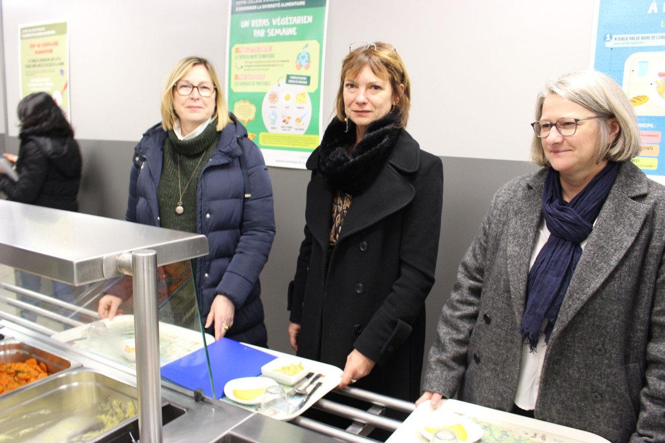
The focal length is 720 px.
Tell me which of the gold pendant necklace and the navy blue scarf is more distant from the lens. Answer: gold pendant necklace
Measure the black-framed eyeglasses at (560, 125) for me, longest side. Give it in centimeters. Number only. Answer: 17
